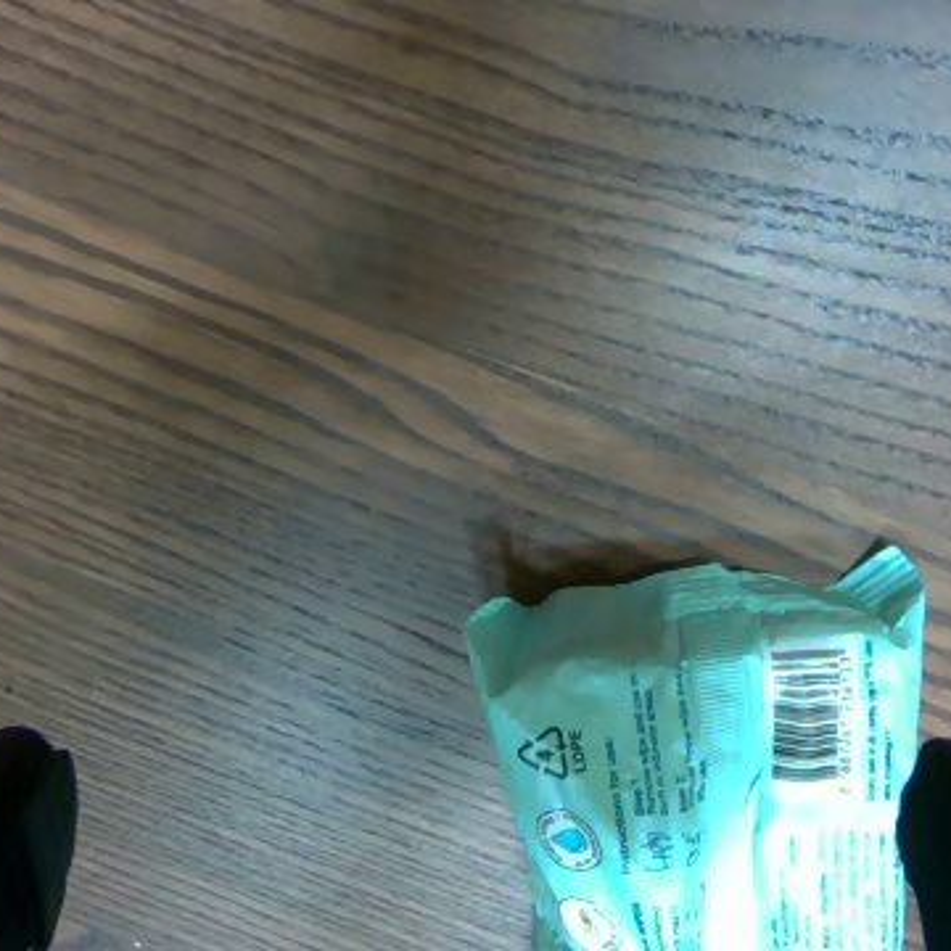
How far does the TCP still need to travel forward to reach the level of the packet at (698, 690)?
The remaining forward travel before the fingers are even with the packet at (698, 690) is 0.050 m.
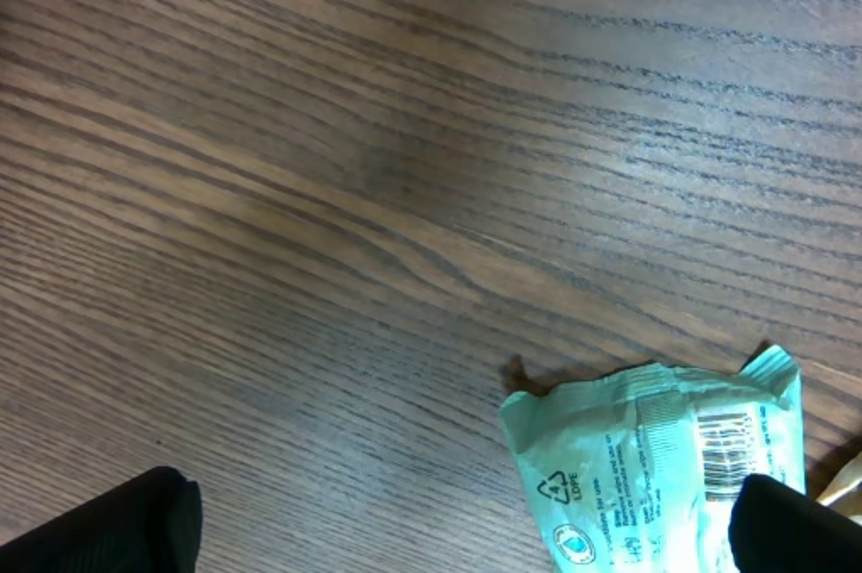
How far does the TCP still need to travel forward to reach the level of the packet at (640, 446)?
The remaining forward travel before the fingers are even with the packet at (640, 446) is 0.048 m.
